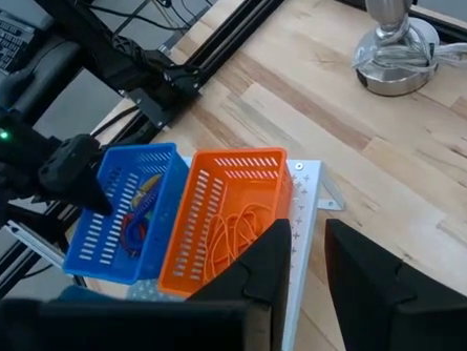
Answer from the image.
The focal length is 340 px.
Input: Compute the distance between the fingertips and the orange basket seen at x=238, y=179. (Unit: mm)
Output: 299 millimetres
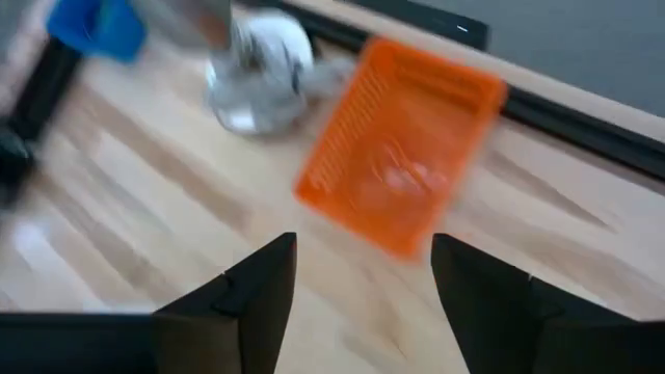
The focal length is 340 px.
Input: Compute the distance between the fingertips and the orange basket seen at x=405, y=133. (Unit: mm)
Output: 223 millimetres
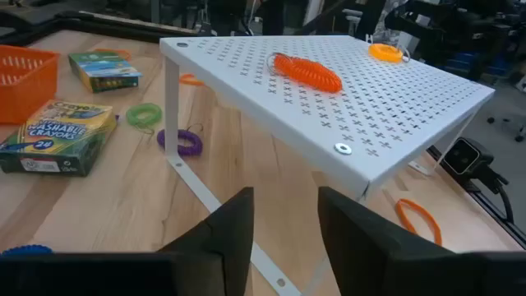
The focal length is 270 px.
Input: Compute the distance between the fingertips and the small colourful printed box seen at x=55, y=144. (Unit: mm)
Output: 264 millimetres
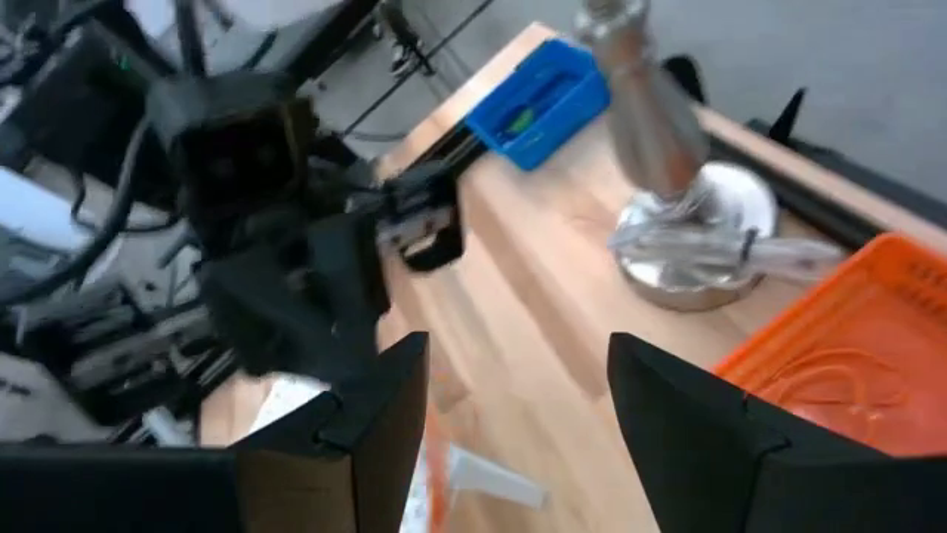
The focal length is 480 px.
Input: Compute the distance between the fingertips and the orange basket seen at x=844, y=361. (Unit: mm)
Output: 324 millimetres
